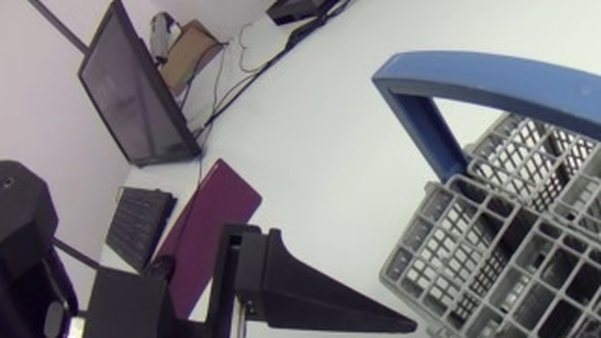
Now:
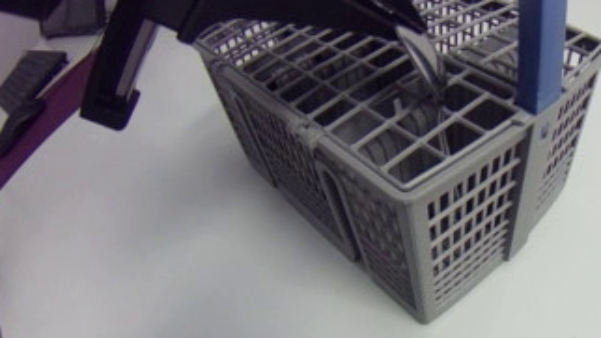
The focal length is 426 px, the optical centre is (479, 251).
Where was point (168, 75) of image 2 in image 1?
[312, 217]
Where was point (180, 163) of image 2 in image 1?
out of view
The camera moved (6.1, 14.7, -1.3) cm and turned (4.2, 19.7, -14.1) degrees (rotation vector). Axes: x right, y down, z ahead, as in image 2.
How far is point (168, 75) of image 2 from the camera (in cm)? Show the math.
Same point in image 1: (312, 217)
Lens distortion: too large to triangulate
Depth by eye ~ 39.2 cm
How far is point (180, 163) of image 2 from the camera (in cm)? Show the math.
Same point in image 1: out of view, so can't triangulate
Depth by eye ~ 30.8 cm
